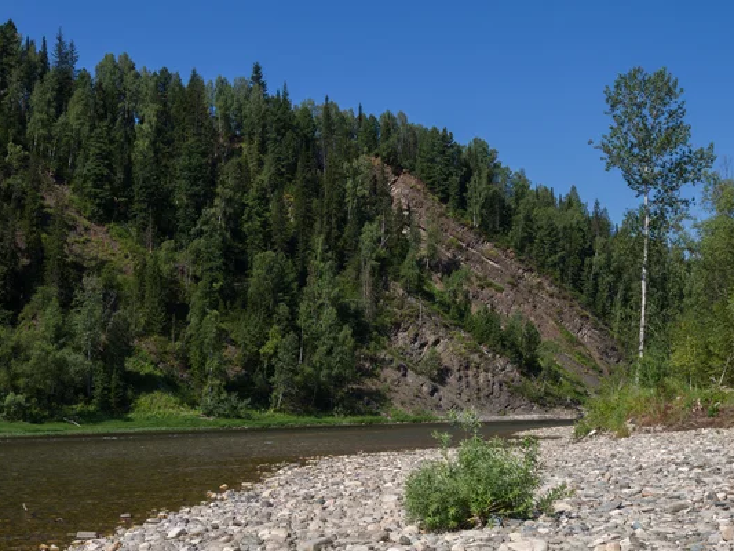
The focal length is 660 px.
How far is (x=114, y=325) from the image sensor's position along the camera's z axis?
7261cm

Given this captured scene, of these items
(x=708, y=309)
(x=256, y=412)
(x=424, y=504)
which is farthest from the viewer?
(x=256, y=412)

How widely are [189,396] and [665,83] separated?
5837cm

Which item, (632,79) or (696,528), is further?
(632,79)

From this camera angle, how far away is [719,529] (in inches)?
330

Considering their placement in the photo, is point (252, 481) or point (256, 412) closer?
point (252, 481)

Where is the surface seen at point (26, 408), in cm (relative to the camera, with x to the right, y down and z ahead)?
(-3041, 1188, 5868)

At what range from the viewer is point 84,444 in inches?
1769

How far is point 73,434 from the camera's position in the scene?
54.3 m

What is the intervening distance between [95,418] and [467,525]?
60.7 metres

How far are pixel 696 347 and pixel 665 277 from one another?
57.0ft

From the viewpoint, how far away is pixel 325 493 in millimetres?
19099

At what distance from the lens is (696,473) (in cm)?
1393

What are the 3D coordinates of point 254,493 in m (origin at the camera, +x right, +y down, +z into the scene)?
(-3.58, 6.92, 20.87)

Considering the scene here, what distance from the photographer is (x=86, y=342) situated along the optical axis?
6922 centimetres

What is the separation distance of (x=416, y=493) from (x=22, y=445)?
40.6m

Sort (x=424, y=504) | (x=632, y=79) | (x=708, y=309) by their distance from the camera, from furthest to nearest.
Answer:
1. (x=708, y=309)
2. (x=632, y=79)
3. (x=424, y=504)

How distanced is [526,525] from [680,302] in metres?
68.3

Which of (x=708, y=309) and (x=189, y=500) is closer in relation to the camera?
(x=189, y=500)

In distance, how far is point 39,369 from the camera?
198 ft

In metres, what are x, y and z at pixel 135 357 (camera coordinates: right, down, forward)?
(-27.52, 9.74, 78.18)

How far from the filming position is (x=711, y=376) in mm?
36400

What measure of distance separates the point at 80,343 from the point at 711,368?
59103 mm
